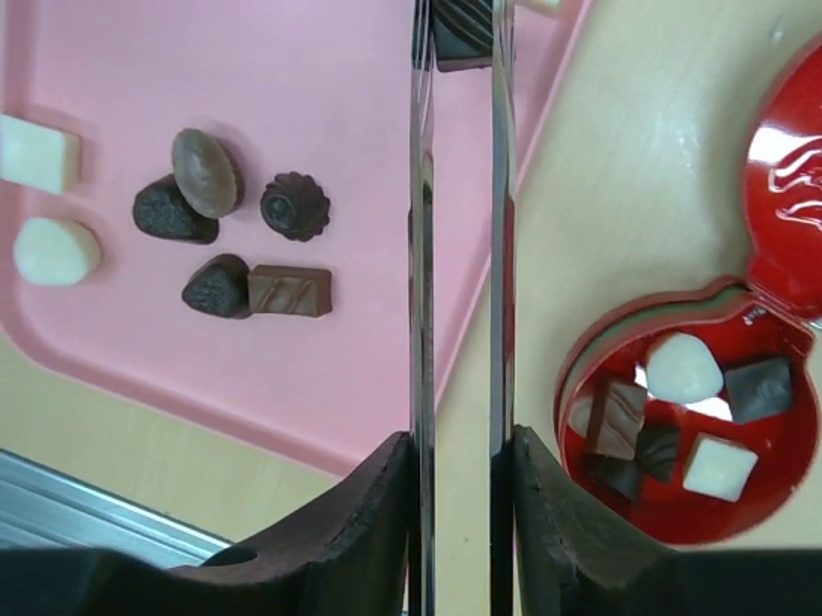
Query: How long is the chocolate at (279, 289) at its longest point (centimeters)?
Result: ~4 centimeters
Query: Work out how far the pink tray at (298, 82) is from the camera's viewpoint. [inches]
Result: ~10 inches
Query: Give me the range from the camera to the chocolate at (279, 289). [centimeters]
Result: ~26 centimeters
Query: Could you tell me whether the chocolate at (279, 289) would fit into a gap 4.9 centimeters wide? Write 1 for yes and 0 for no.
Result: 1
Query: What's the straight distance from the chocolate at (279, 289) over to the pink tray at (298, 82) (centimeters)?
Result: ~9 centimeters
